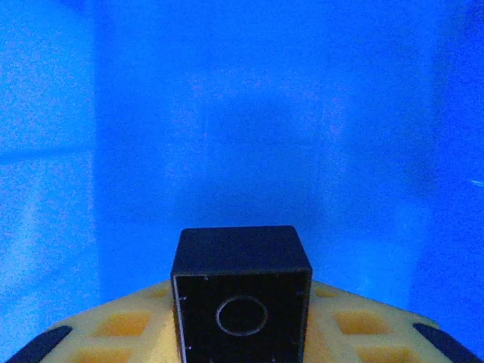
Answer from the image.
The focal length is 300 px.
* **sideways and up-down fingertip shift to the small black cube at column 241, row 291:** Right by 0 centimetres, up by 2 centimetres
